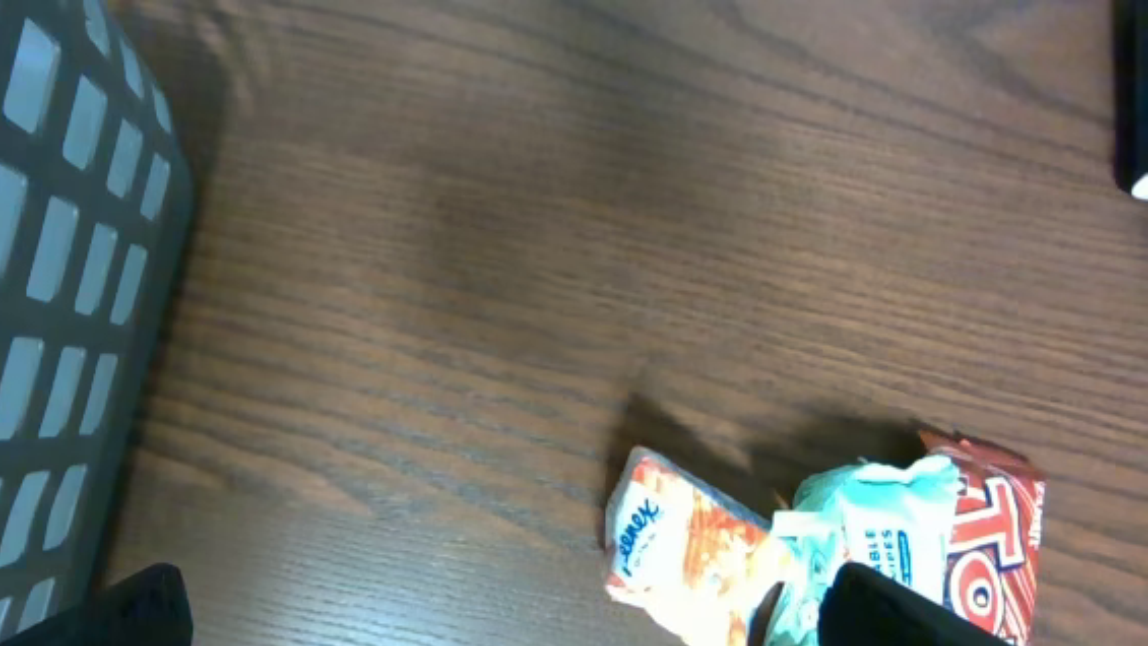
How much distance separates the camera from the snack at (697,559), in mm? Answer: 216 millimetres
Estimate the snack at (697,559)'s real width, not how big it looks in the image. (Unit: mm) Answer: 57 millimetres
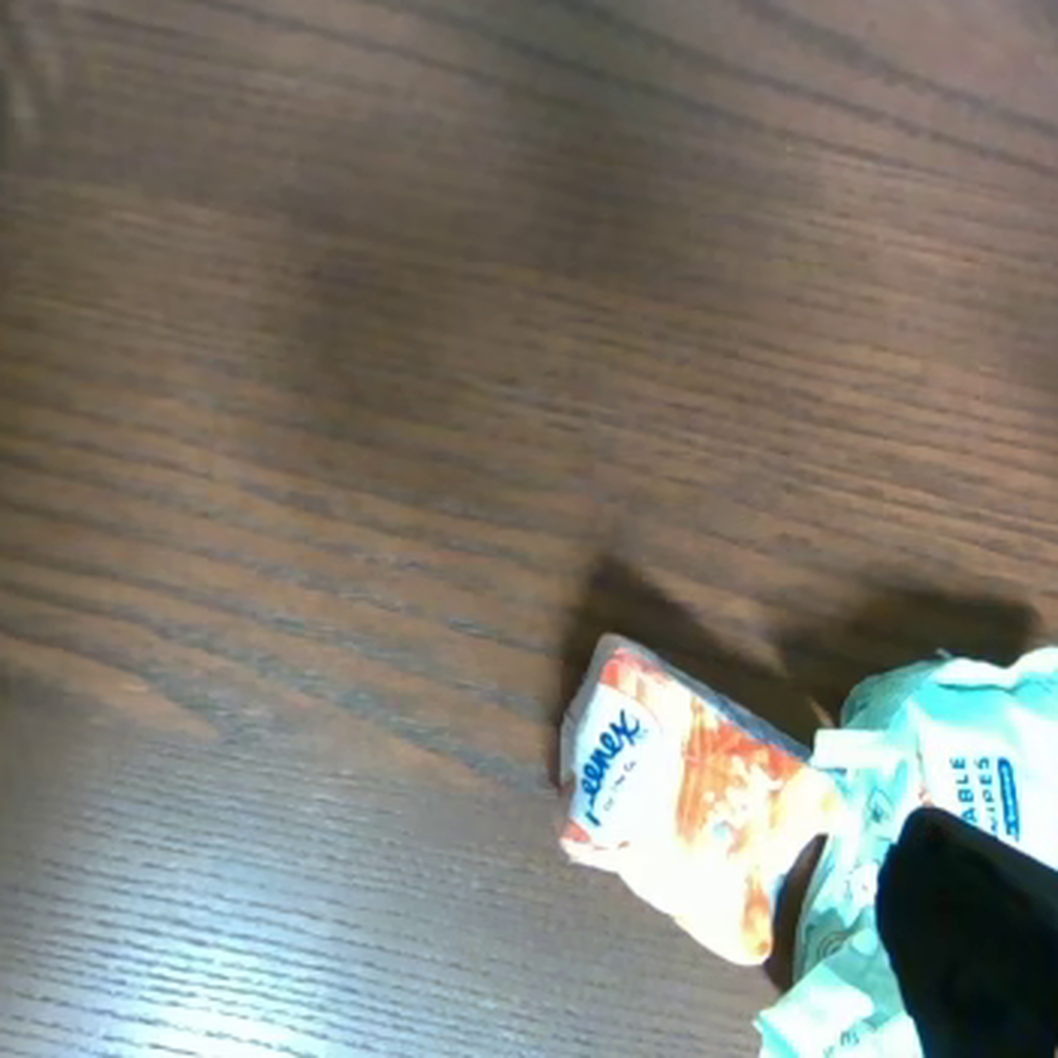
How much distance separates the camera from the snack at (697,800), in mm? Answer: 215 millimetres
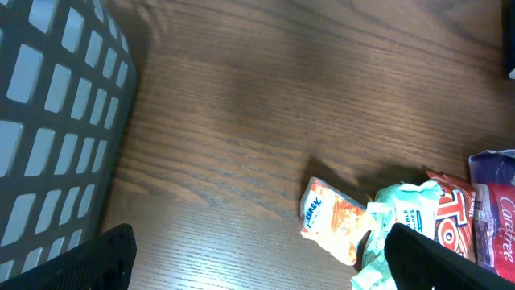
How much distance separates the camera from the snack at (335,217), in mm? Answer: 216 millimetres
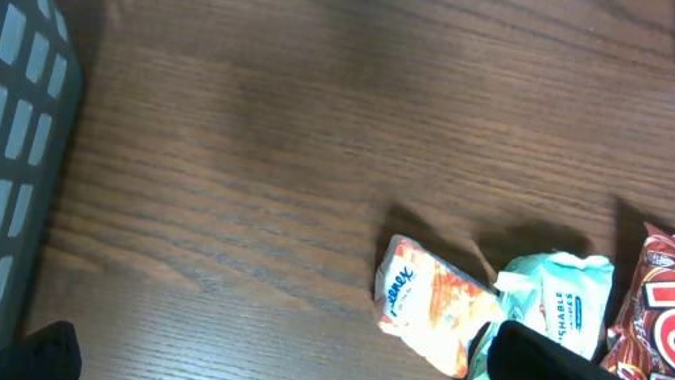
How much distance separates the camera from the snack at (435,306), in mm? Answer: 218 millimetres
